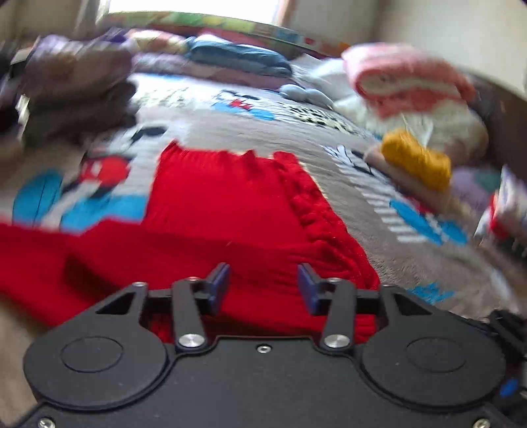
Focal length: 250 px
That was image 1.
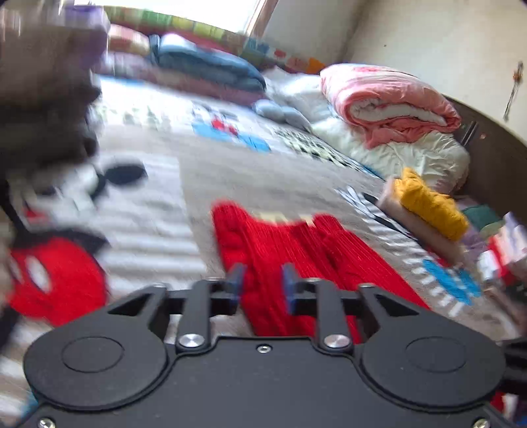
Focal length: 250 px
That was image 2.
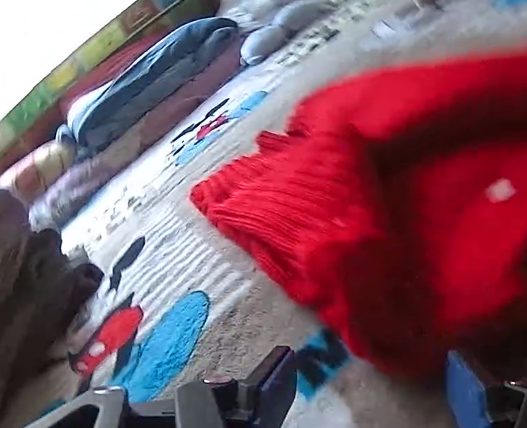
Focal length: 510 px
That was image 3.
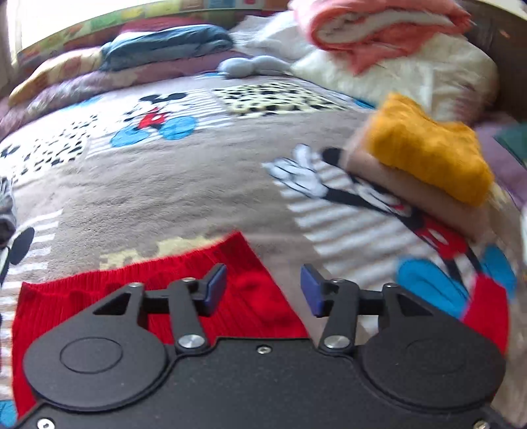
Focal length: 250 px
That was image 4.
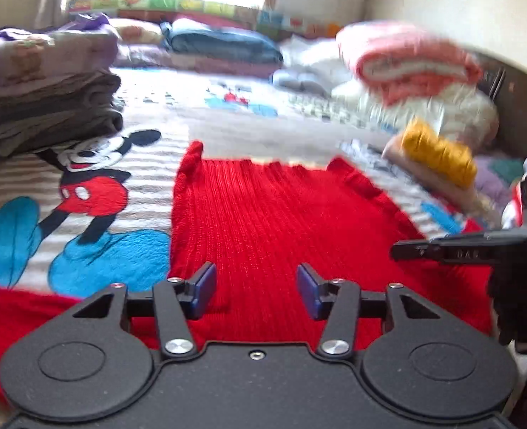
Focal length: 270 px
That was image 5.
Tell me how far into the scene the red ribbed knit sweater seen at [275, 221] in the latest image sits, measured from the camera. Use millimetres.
262
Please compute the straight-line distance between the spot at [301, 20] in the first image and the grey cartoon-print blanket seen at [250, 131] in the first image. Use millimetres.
1529
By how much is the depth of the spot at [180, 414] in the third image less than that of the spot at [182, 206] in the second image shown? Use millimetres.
156
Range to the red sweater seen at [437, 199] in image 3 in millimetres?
230
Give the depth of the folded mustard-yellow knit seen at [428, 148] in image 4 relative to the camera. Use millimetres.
244
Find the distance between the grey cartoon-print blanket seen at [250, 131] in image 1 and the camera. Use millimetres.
527
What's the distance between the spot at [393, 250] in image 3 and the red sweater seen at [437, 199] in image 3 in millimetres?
55
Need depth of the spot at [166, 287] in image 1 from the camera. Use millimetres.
171
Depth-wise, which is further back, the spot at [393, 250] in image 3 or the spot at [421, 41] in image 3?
spot at [421, 41] in image 3
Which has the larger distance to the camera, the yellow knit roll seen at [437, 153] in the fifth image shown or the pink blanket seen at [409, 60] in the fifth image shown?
pink blanket
